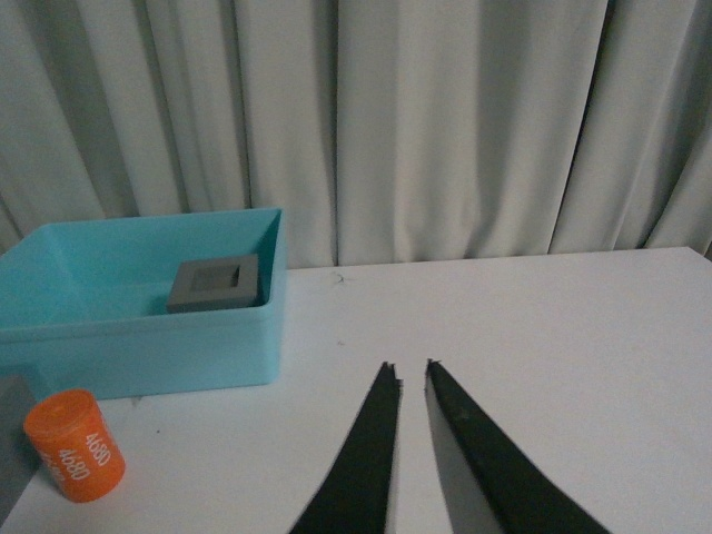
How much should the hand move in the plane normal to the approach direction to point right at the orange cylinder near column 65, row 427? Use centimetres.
left 21.9 cm and down 18.6 cm

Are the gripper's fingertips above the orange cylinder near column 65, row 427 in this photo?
yes

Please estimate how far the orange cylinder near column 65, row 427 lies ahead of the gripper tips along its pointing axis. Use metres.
roughly 0.141 m

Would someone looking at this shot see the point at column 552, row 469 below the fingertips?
yes

